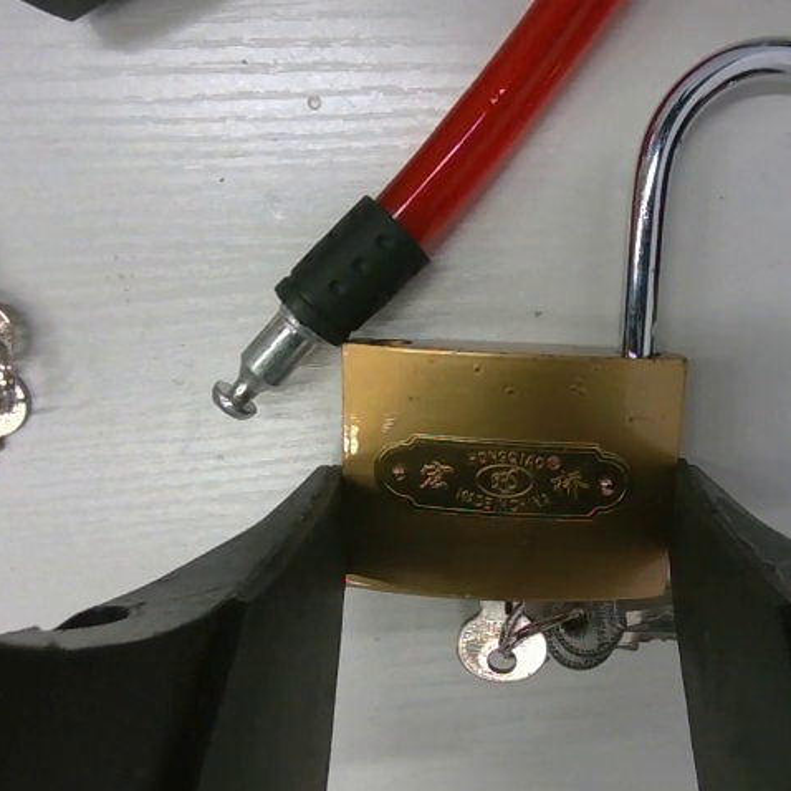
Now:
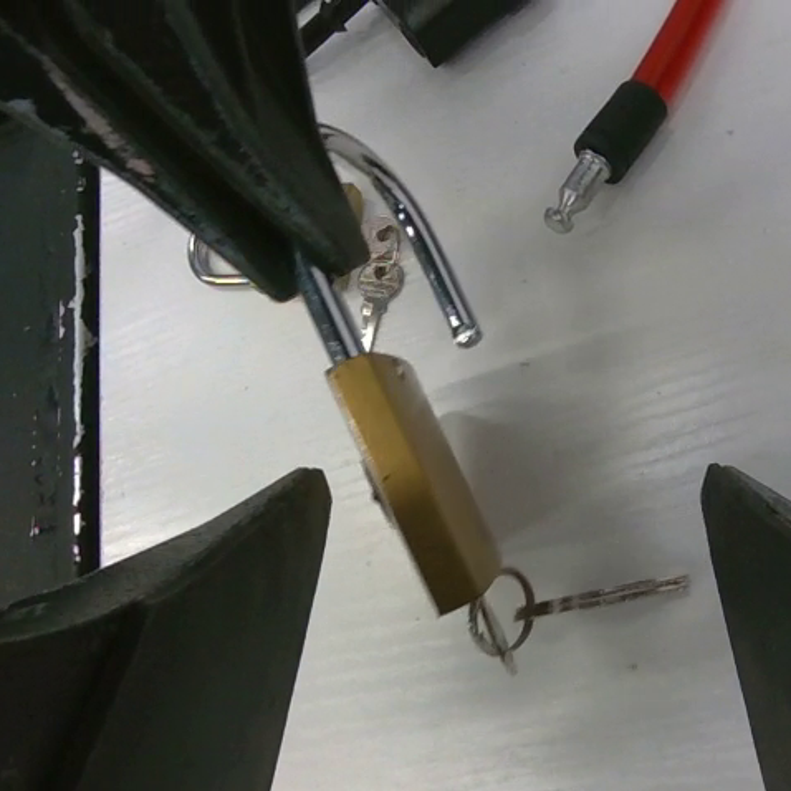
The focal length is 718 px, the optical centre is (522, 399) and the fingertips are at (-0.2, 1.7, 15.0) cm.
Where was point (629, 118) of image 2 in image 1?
[361, 284]
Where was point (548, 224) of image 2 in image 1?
[219, 405]
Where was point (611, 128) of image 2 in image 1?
[327, 301]
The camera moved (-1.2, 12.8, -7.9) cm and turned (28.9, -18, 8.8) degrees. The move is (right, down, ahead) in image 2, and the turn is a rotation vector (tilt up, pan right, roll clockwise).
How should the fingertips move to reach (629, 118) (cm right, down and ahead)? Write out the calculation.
In image 1: (361, 284)
Lens distortion: small
Corrected for the turn = (361, 284) rotated by (-28.9, 18, -8.8) degrees = (604, 667)
Parallax in y = 667 − 118 = 549 px
Pixels from centre = 667 − 399 = 268 px
Depth = (focal length × move down − pixels from centre × move ahead) ÷ parallax = (718 × 12.8 − 268 × (-7.9)) ÷ 549 = (9190.4 − (-2117.2)) ÷ 549 = 11307.6 ÷ 549 = 20.6 cm
Right of the camera = (x − centre x) × depth ÷ focal length = (629 − 522) × 20.6 ÷ 718 = 3.1 cm
Down from the camera = (y − centre y) × depth ÷ focal length = (118 − 399) × 20.6 ÷ 718 = -8.1 cm
Offset = (right, down, depth) − fingertips = (3.1, -8.1, 20.6) − (-0.2, 1.7, 15.0) = (3.3, -9.8, 5.6) cm
Is that point where the fingertips would close? no
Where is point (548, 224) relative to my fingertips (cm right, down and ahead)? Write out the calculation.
In image 1: (219, 405)
Lens distortion: small
Corrected for the turn = (219, 405) rotated by (-28.9, 18, -8.8) degrees = (473, 822)
Parallax in y = 822 − 224 = 598 px
Pixels from centre = 822 − 399 = 423 px
Depth = (focal length × move down − pixels from centre × move ahead) ÷ parallax = (718 × 12.8 − 423 × (-7.9)) ÷ 598 = (9190.4 − (-3341.7)) ÷ 598 = 12532.1 ÷ 598 = 21.0 cm
Right of the camera = (x − centre x) × depth ÷ focal length = (548 − 522) × 21.0 ÷ 718 = 0.8 cm
Down from the camera = (y − centre y) × depth ÷ focal length = (224 − 399) × 21.0 ÷ 718 = -5.1 cm
Offset = (right, down, depth) − fingertips = (0.8, -5.1, 21.0) − (-0.2, 1.7, 15.0) = (1.0, -6.8, 6.0) cm
Is that point where the fingertips would close? no
